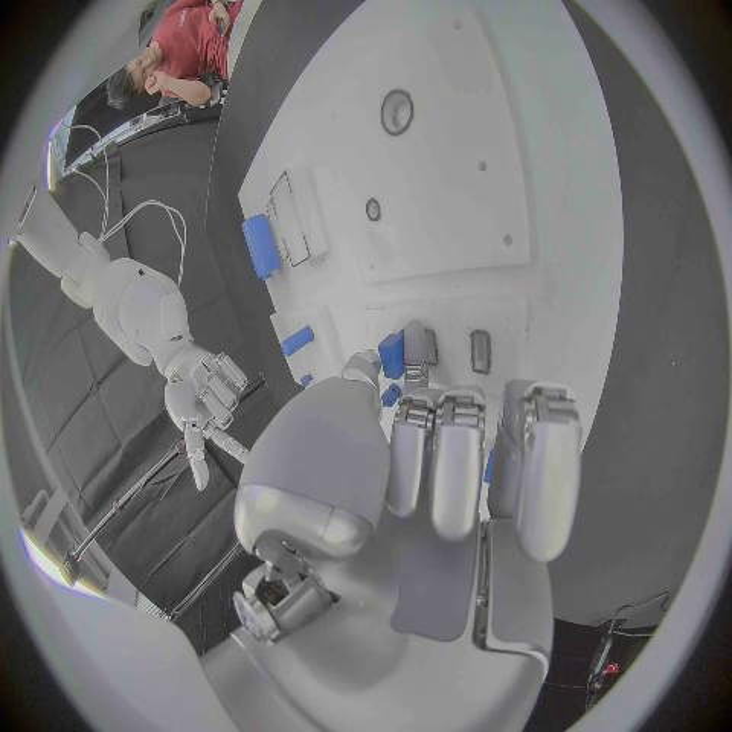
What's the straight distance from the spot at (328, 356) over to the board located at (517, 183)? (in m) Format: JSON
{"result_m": 0.190}

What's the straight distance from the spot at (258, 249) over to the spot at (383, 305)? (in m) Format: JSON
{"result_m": 0.147}

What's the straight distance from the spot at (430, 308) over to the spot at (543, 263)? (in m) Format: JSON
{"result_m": 0.059}

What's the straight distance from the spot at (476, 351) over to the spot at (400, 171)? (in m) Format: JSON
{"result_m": 0.081}

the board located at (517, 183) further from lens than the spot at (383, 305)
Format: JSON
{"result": false}

